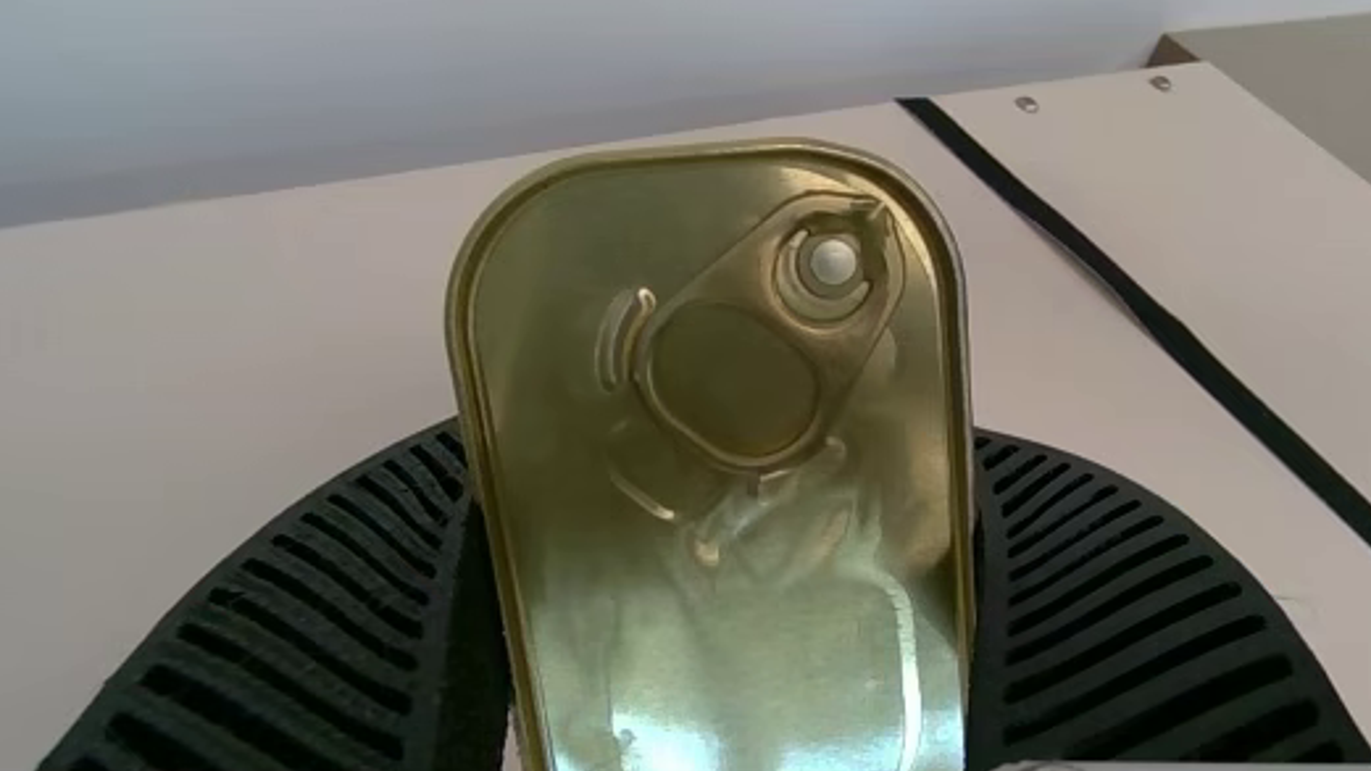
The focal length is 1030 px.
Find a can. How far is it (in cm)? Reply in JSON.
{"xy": [706, 340], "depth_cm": 10.5}
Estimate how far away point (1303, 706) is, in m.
0.083
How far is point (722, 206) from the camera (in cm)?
10.4
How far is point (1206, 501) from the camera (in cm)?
42.0
